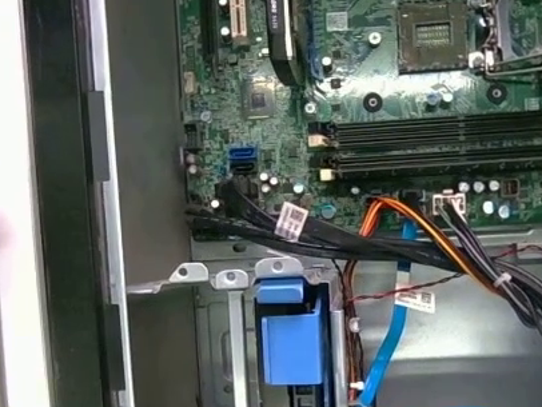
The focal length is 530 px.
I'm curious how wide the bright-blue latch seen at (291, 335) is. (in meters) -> Maybe 0.024 m.
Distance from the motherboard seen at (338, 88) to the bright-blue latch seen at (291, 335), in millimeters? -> Just about 192 mm.
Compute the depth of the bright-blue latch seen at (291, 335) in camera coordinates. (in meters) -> About 0.198 m.
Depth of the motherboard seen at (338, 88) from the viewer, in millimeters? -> Close to 329 mm.
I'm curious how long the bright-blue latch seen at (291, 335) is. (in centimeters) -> I make the bright-blue latch seen at (291, 335) about 4.1 cm.
